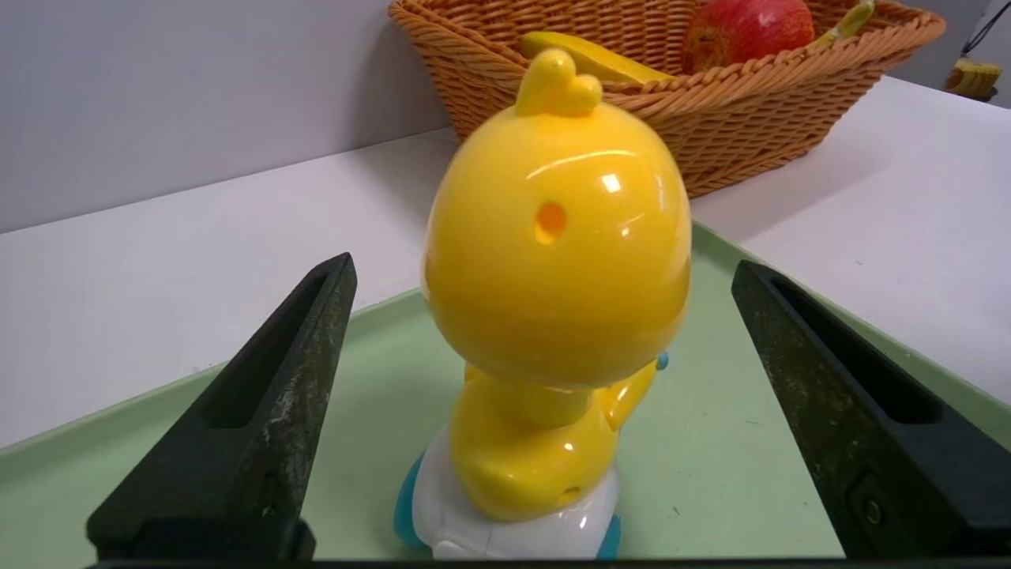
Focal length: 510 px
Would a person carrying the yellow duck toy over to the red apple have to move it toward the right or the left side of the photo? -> Right.
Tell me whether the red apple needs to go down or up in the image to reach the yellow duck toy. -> Down.
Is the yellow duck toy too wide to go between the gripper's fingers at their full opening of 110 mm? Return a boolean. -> False
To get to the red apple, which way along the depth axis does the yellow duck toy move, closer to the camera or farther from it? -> Farther.
